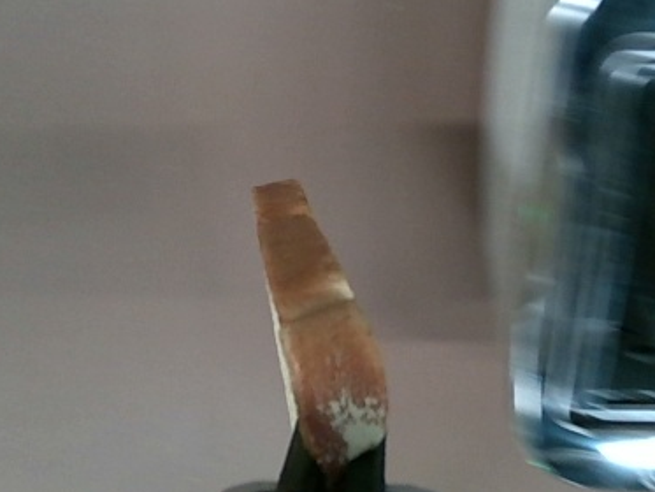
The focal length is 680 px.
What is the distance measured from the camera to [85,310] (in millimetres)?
510

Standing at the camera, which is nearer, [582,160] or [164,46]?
[582,160]

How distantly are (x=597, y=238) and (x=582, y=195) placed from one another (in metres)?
0.019

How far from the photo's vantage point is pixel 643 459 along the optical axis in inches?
11.09

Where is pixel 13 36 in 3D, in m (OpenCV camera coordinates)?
(-0.185, -0.124, 0.411)

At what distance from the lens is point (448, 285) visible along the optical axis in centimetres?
46.3

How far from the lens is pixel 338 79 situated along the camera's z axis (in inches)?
15.73

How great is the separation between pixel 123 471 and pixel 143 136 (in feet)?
1.010

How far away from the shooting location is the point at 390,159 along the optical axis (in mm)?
421

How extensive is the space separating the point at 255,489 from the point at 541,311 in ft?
0.529

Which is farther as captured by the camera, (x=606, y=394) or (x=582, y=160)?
(x=606, y=394)

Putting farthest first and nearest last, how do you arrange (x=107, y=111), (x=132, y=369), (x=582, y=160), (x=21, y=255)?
(x=132, y=369)
(x=21, y=255)
(x=107, y=111)
(x=582, y=160)

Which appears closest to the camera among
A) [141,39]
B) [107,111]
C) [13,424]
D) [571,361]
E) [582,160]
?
[582,160]

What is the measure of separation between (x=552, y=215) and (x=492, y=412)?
316mm

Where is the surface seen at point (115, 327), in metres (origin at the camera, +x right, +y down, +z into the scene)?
(-0.154, 0.059, 0.515)

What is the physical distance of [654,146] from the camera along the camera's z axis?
0.740 ft

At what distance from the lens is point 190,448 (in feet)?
1.874

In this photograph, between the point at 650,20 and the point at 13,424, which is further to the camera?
the point at 13,424

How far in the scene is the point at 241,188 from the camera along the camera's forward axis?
0.444 m

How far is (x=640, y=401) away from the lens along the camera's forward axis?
27.7 centimetres

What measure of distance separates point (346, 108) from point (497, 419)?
0.891ft

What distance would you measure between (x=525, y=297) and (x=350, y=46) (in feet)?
0.646

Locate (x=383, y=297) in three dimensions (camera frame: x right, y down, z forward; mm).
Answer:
(40, 36, 474)
